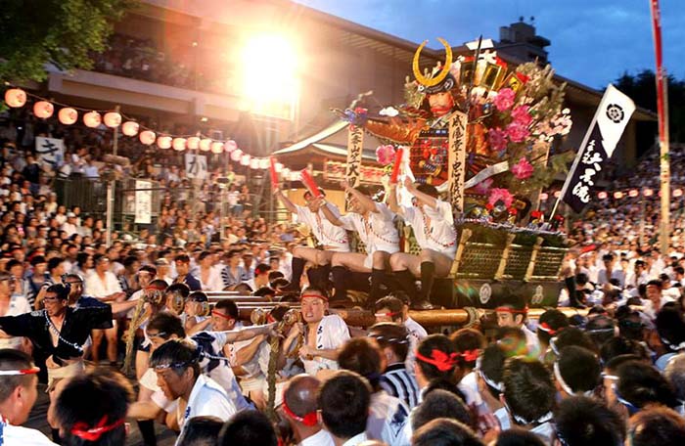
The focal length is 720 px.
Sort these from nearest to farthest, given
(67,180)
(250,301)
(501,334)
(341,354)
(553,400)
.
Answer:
1. (553,400)
2. (341,354)
3. (501,334)
4. (250,301)
5. (67,180)

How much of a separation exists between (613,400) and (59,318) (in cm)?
407

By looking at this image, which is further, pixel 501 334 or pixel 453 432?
pixel 501 334

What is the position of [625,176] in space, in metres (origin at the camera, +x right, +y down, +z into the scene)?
(12.68, -2.08, 32.06)

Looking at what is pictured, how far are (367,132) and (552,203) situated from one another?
653 inches

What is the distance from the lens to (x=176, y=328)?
468 centimetres

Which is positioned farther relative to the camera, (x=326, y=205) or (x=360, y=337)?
(x=326, y=205)

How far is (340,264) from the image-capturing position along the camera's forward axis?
7902 mm

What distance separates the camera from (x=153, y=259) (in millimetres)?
11000

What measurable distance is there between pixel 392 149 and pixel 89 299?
14.4 ft

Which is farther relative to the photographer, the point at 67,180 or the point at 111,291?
the point at 67,180

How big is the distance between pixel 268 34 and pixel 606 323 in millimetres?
17640

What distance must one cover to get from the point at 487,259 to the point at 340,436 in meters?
5.35

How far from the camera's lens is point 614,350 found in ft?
14.7

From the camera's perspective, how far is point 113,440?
277cm

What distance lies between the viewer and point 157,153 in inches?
729

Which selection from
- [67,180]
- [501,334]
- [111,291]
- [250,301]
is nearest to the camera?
[501,334]

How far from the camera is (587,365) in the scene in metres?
3.74

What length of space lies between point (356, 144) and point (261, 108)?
43.5ft

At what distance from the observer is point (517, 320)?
6270 mm

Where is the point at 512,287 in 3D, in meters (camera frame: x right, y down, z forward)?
(2.00, 0.76, 8.45)

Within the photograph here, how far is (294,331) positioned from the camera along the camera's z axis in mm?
5527

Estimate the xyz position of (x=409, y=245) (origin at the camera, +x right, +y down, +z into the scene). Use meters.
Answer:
(0.81, 0.28, 8.67)
